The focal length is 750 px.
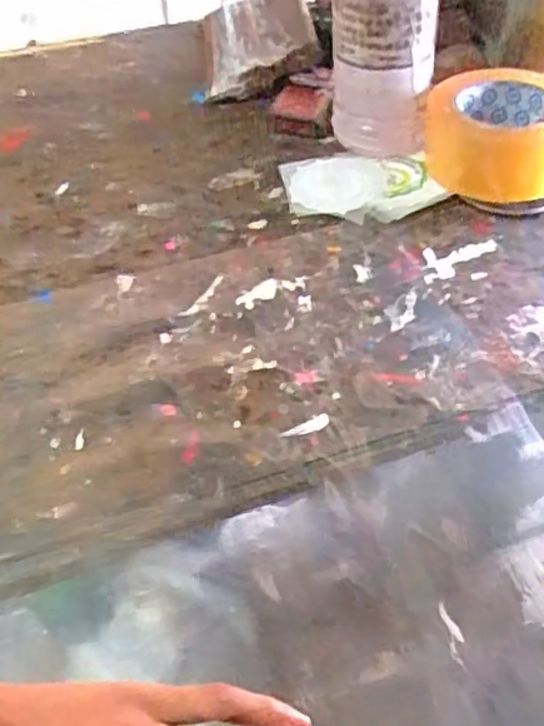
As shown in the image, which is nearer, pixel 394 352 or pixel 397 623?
pixel 397 623

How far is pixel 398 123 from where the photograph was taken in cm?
61.7

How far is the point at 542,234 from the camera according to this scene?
0.547 meters

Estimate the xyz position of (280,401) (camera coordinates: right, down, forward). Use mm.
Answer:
(6, 24, 462)

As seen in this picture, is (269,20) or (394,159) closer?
(394,159)

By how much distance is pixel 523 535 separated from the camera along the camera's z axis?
383 mm

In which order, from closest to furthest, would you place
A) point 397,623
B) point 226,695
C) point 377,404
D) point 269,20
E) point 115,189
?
point 226,695
point 397,623
point 377,404
point 115,189
point 269,20

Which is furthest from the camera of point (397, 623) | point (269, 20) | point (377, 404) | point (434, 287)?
point (269, 20)

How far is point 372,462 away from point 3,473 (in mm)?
211

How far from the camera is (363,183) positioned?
60.5cm

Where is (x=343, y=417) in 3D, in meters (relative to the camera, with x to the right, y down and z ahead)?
(0.044, 0.033, 0.449)

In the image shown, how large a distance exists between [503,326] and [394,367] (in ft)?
0.277

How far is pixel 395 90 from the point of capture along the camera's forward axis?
1.940 feet

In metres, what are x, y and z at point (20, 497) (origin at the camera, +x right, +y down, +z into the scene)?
(-0.139, 0.075, 0.428)

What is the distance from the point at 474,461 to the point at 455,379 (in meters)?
0.062

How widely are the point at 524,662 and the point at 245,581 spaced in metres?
0.143

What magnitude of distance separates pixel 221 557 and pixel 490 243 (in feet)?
1.010

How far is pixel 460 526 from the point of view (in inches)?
15.32

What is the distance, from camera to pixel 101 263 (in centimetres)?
55.5

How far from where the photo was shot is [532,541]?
380mm

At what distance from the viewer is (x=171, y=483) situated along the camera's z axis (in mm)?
424

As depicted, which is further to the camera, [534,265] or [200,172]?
[200,172]

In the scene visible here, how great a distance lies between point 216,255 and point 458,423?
223 millimetres
